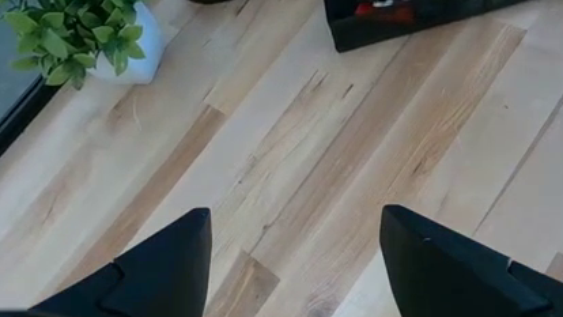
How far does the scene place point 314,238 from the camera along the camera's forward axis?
1.068ft

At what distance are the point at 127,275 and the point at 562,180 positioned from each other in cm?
30.1

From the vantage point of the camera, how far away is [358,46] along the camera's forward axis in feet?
1.274

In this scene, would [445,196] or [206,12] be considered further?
[206,12]

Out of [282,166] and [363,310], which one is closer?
[363,310]

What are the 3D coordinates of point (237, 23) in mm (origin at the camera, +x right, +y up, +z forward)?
(-46, 140, 453)

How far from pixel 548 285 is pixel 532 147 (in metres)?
0.271

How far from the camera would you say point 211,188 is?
1.226 ft

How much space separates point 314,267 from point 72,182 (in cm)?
26.4

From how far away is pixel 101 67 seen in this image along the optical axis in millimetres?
394

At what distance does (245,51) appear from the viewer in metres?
0.432

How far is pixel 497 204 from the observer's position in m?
0.296

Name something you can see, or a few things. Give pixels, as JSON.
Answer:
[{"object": "black mesh organizer", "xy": [460, 3]}]

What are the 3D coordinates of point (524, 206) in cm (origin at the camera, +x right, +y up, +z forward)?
(15.6, -3.1, 29.0)

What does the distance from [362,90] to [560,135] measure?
0.143 meters

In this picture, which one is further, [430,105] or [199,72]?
[199,72]

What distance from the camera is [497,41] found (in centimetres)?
34.9

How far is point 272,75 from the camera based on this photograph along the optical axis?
1.335 ft
